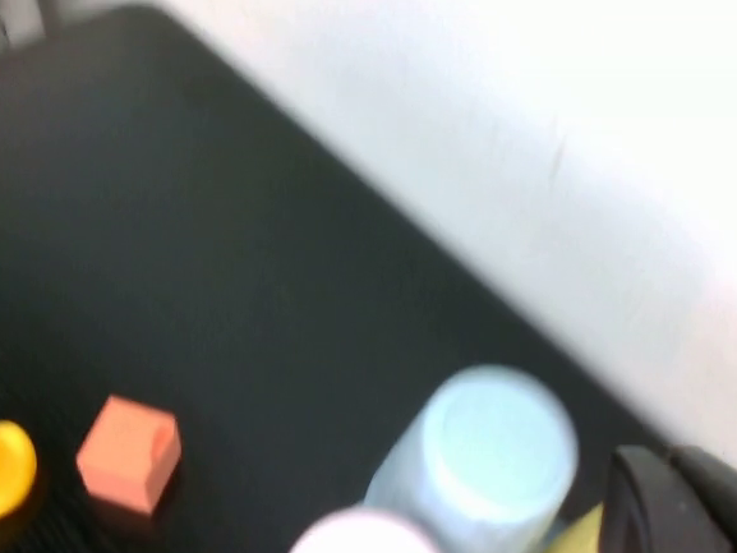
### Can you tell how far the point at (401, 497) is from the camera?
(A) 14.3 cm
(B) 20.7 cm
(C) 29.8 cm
(C)

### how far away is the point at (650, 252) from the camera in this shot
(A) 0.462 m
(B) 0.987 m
(A)

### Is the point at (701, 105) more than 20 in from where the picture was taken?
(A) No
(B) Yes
(A)

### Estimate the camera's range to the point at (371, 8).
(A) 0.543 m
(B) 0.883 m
(A)

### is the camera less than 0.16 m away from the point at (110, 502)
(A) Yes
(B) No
(B)

